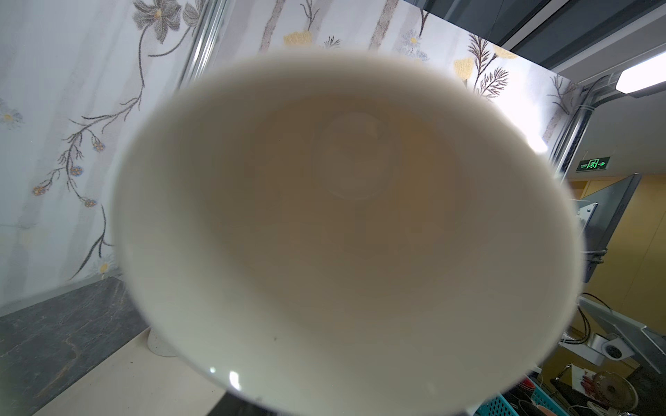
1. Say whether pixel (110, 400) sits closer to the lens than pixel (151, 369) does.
yes
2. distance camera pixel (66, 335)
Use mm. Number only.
419
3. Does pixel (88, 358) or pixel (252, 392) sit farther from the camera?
pixel (88, 358)
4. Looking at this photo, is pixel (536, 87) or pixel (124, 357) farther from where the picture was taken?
pixel (536, 87)
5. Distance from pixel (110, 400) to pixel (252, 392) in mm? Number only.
501
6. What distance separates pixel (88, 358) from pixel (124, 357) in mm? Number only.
47
